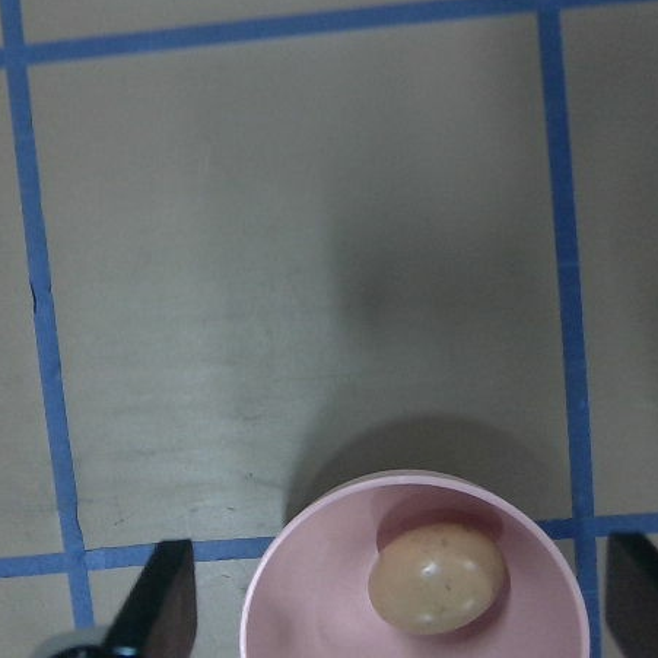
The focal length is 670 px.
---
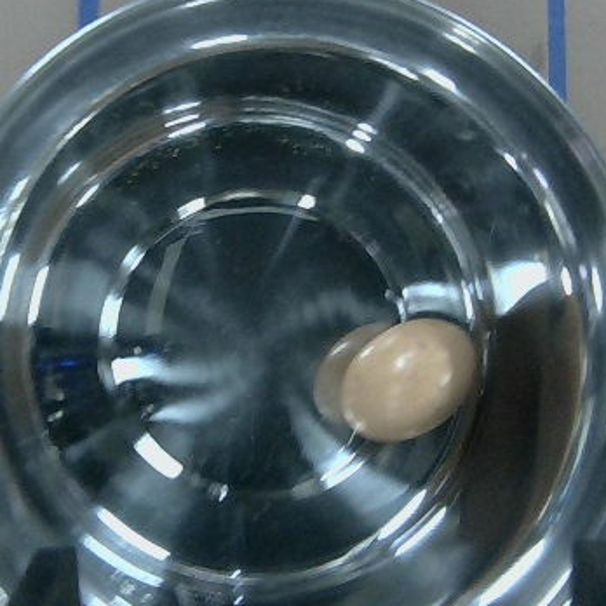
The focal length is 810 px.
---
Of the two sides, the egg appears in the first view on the right.
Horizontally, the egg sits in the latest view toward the right.
